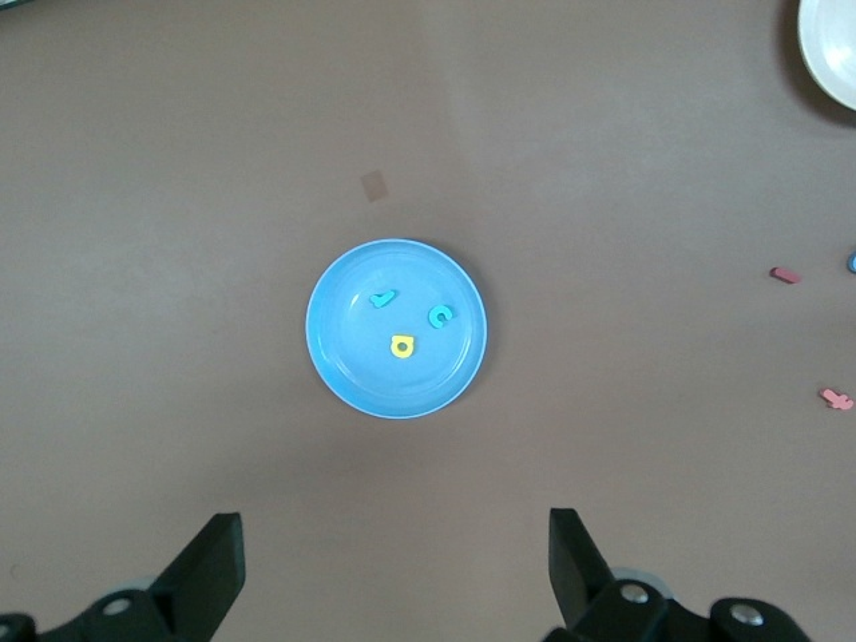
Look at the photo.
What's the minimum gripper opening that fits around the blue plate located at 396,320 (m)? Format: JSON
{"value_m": 0.196}
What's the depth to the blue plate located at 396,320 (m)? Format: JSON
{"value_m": 0.579}
